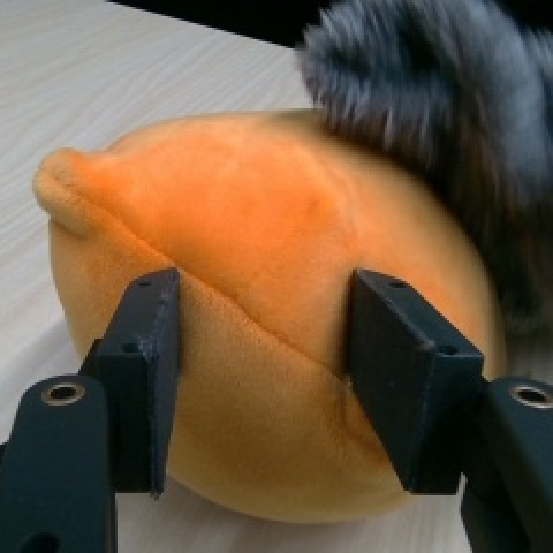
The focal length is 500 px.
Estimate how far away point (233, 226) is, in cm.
9.6
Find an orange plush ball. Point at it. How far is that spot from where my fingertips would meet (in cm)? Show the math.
Where the fingertips would meet: at (264, 309), depth ≈ 11.4 cm
Orange plush ball: at (252, 335), depth ≈ 9.4 cm
Forward = object depth - fingertip depth = 9.4 - 11.4 = -2.0 cm
Right of the fingertips ≈ -0.4 cm
Down from the fingertips ≈ 0.3 cm
Straight-line distance = sqrt(forward^2 + right^2 + down^2) = sqrt((-2.0)^2 + (-0.4)^2 + 0.3^2) = 2.1 cm
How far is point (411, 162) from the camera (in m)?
0.11
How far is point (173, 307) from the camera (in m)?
0.09
